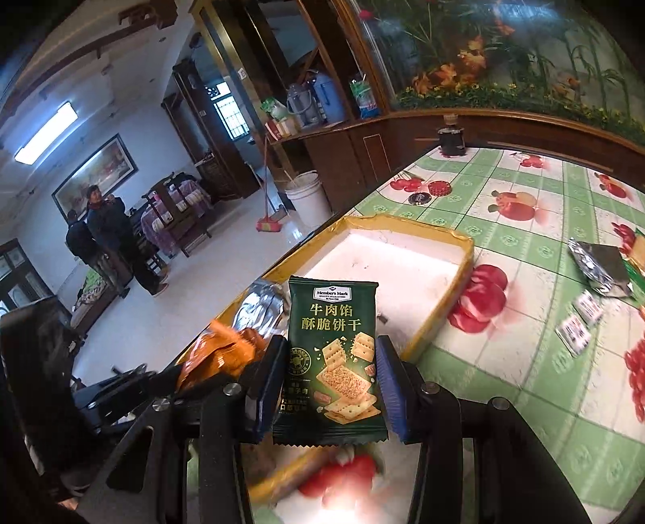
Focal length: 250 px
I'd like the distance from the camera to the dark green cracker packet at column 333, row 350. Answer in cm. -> About 11.5 centimetres from the camera.
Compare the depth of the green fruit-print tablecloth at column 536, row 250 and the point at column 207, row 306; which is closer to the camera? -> The green fruit-print tablecloth at column 536, row 250, I think.
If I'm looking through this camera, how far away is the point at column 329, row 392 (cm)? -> Estimated at 10.3 centimetres.
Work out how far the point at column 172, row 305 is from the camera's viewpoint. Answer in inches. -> Roughly 79.8 inches.
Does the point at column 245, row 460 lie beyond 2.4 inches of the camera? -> yes
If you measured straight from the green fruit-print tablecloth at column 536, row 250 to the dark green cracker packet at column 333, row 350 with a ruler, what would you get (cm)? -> Best guess: 25.9 centimetres.
